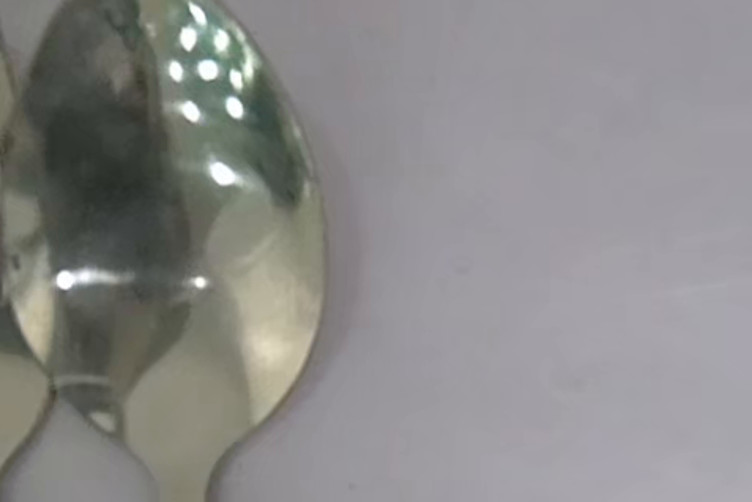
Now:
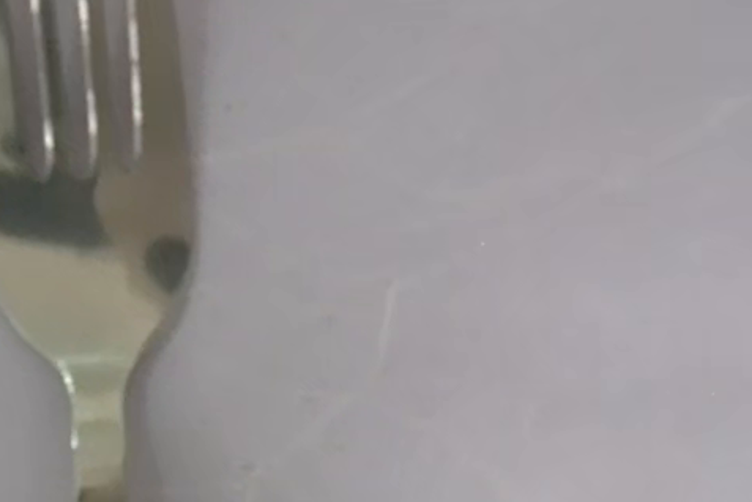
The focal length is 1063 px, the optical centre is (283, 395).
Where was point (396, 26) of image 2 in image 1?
out of view
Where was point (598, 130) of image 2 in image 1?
out of view
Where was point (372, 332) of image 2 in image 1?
out of view
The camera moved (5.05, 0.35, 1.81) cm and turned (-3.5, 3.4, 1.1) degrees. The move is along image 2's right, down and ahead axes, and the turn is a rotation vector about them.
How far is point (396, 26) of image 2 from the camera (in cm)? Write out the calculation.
Match in image 1: out of view, so can't triangulate
Depth by eye ~ 11.8 cm
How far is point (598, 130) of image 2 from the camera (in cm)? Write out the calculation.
Match in image 1: out of view, so can't triangulate
Depth by eye ~ 12.1 cm
